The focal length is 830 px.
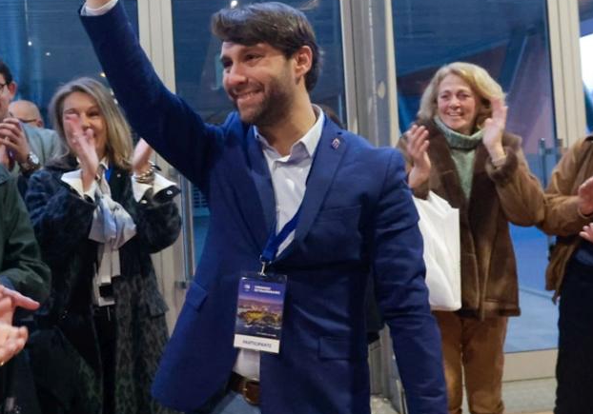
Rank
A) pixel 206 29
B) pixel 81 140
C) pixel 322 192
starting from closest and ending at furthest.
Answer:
pixel 322 192 → pixel 81 140 → pixel 206 29

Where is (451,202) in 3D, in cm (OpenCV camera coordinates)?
(59, -2, 329)

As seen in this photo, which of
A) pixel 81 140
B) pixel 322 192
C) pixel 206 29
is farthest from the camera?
pixel 206 29

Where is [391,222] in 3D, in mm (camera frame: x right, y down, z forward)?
(199, 31, 1809)

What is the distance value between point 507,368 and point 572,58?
6.33 ft

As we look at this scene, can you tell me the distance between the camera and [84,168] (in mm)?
2737

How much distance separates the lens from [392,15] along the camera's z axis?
496 cm

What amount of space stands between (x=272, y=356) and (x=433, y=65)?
3.64 m

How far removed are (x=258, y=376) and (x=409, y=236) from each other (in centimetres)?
44

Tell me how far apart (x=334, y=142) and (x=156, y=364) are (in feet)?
4.48

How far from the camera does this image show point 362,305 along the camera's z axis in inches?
72.6

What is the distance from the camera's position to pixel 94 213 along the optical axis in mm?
2694

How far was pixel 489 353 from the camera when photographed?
3310 millimetres

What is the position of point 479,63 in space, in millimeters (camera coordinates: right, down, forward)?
(1113, -890, 5199)

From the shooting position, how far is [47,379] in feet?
8.75

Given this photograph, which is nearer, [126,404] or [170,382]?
[170,382]

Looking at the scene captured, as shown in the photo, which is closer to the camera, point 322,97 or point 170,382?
point 170,382

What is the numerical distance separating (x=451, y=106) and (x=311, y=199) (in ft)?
5.67

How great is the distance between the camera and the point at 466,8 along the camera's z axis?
5.13 meters

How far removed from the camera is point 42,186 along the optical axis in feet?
9.15

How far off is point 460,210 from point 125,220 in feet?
4.31

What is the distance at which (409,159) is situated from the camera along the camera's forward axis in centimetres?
332

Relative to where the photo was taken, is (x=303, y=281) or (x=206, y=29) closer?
(x=303, y=281)
